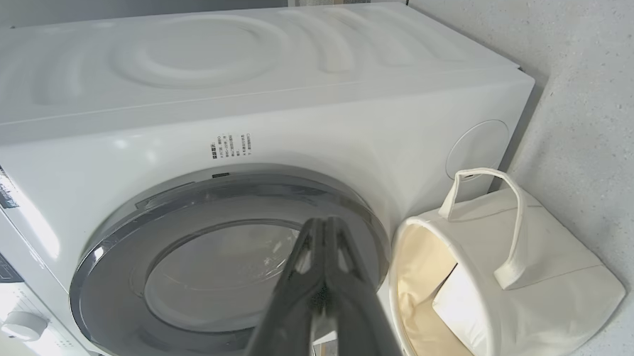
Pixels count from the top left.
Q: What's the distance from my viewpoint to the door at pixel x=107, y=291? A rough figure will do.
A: 47 cm
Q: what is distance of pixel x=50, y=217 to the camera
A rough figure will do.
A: 42 cm
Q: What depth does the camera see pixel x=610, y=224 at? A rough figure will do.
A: 45 cm
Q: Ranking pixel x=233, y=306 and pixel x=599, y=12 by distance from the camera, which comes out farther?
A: pixel x=233, y=306
